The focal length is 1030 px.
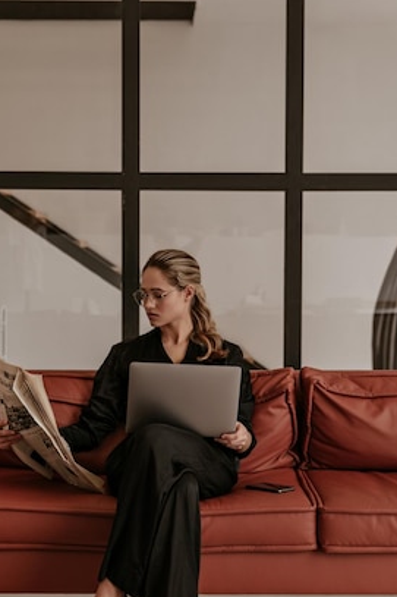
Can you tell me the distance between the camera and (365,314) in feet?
14.4

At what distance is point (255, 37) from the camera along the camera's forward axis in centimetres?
434

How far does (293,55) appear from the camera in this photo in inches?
170

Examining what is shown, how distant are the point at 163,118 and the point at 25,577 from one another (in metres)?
2.11

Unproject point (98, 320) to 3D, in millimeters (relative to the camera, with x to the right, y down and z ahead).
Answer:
(-421, 93, 4347)

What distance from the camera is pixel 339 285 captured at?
14.4ft

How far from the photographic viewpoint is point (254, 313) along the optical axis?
4.37 metres

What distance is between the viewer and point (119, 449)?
3103 mm

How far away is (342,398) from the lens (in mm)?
3553

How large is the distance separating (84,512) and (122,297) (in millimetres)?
1507

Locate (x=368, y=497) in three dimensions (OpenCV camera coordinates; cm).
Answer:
(50, 59, 308)

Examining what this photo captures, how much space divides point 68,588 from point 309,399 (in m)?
1.08

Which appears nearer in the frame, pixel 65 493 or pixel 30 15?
pixel 65 493

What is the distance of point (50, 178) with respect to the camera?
14.2ft

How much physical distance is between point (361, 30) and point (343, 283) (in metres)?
1.06

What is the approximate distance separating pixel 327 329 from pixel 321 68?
43.2 inches

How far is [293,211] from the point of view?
4.37 metres

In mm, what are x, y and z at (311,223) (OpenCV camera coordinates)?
(476, -316, 4379)

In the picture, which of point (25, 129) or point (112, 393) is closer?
point (112, 393)

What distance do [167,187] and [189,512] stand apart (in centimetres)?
186
